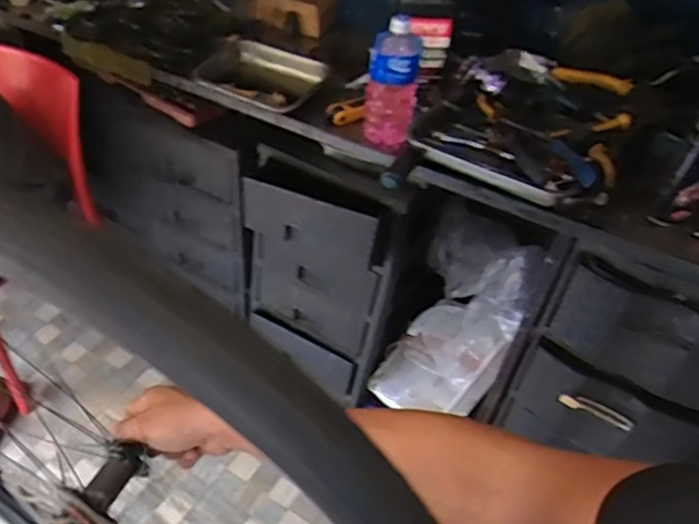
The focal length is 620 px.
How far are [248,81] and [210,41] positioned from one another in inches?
7.07

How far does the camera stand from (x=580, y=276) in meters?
1.093

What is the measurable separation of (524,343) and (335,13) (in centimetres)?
86.3

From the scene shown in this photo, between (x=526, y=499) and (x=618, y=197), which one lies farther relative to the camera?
(x=618, y=197)

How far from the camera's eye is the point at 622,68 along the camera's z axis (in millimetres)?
1263

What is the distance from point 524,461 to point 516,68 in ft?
3.032

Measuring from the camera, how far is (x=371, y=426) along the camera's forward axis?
0.467 m

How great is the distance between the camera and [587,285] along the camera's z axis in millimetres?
1095

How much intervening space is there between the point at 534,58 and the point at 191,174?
29.05 inches

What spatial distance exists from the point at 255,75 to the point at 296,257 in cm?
40.7

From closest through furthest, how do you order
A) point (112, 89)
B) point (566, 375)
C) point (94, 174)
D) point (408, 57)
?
1. point (408, 57)
2. point (566, 375)
3. point (112, 89)
4. point (94, 174)

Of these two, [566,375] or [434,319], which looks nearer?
[566,375]

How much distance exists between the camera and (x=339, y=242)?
1303mm

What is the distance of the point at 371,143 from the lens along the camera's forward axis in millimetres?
1198

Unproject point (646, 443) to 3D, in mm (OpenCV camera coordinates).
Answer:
(513, 324, 1173)

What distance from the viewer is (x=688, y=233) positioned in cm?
105.9

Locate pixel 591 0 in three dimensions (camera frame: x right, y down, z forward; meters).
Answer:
(0.417, -0.459, 1.241)

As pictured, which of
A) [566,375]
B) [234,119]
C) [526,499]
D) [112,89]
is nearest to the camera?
[526,499]

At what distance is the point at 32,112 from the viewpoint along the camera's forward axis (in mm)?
1552

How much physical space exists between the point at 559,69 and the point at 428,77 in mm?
241

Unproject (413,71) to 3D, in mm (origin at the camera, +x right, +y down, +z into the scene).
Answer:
(97, -310, 1092)

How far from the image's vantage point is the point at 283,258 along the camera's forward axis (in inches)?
58.81

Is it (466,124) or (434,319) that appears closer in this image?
(466,124)
